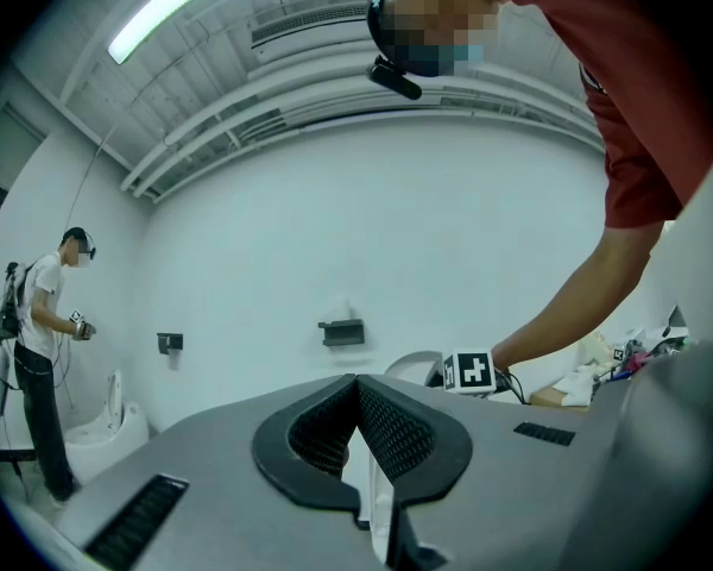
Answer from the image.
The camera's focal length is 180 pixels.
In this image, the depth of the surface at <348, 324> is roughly 0.65 meters.
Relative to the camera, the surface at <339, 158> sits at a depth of 1.02 meters.
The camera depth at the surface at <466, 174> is 0.89 meters.
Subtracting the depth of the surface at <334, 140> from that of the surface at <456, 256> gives -0.32 meters.
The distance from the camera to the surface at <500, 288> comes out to 0.70 meters.
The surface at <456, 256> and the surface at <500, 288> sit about 0.26 meters from each other.
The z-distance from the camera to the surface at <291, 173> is 1.04 meters.
